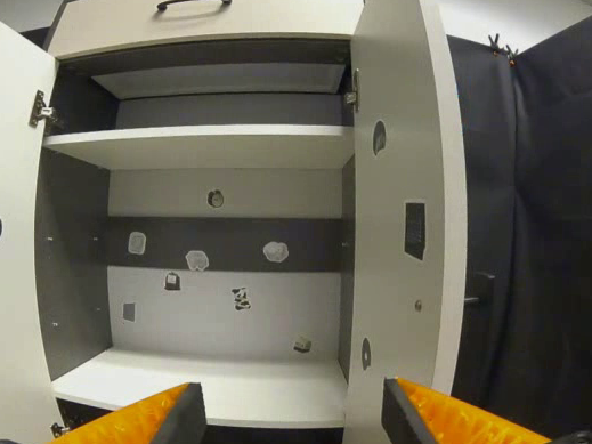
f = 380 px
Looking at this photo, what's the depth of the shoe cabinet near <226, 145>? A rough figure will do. The shoe cabinet near <226, 145> sits about 0.54 metres away.
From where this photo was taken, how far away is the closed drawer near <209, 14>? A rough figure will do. The camera is 0.45 metres from the closed drawer near <209, 14>.
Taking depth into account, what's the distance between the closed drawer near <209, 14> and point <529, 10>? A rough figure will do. Roughly 1.72 metres in a straight line.
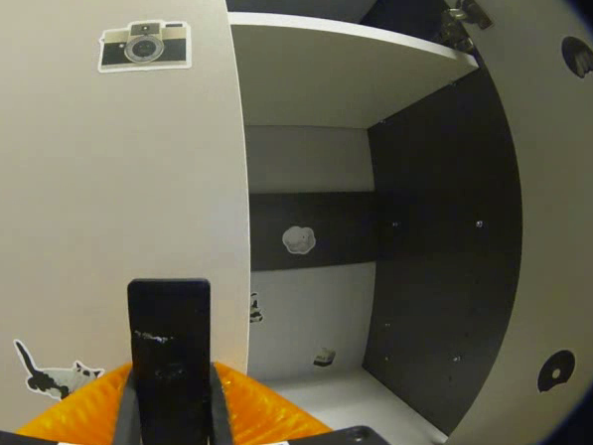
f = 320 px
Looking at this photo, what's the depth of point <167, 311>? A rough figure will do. Point <167, 311> sits about 0.10 metres away.
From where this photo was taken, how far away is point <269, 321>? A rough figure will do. The camera is 0.47 metres from point <269, 321>.
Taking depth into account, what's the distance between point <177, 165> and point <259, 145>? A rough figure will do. Roughly 0.34 metres in a straight line.
